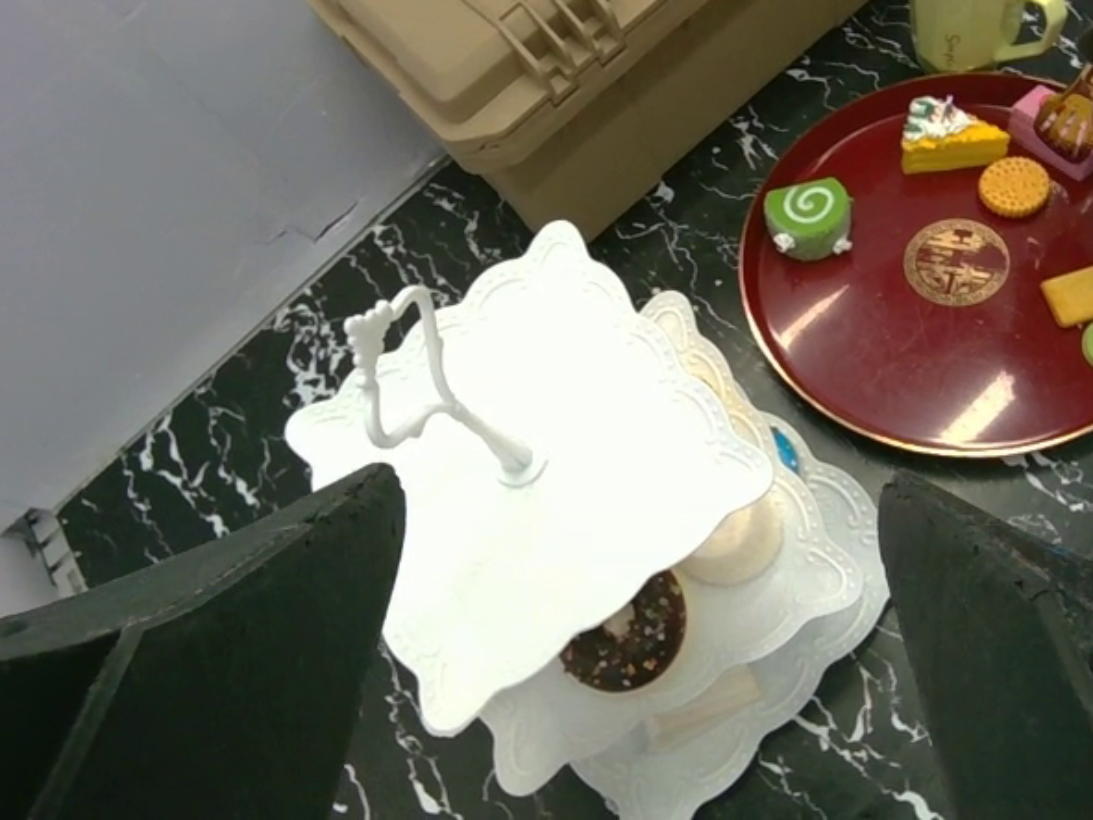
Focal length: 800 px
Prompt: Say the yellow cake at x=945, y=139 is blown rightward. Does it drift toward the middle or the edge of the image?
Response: The edge.

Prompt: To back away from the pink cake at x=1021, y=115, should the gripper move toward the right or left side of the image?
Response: Left.

